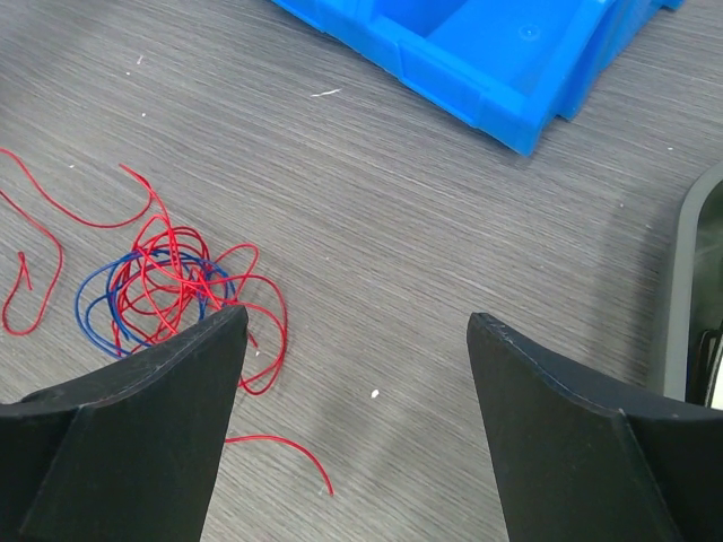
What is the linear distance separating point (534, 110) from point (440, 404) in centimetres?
18.0

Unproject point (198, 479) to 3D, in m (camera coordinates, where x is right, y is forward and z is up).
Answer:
(-0.041, 0.110, -0.052)

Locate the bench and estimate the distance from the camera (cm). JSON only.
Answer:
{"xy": [373, 203], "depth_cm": 31.5}

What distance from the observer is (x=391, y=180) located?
1.051ft

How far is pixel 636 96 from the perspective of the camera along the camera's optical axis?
32.0cm

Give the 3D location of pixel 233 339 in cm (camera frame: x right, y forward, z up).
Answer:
(-4.0, 13.7, -2.1)

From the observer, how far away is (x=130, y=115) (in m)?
0.378

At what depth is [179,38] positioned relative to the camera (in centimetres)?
40.5

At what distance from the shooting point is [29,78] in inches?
16.24

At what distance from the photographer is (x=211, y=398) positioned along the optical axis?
0.118 metres

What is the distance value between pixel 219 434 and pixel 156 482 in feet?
0.124

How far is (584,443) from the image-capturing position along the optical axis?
0.073m

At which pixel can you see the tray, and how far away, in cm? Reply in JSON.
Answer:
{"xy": [678, 294], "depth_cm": 20.5}

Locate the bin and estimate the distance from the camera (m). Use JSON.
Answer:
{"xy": [508, 68], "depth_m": 0.341}

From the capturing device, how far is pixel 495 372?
0.121 meters

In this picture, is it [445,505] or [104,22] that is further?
[104,22]

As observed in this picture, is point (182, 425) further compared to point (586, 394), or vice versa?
point (182, 425)

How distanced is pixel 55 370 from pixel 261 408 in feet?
0.495

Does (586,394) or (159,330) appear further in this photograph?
(159,330)

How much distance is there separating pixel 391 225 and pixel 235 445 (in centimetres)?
17.3
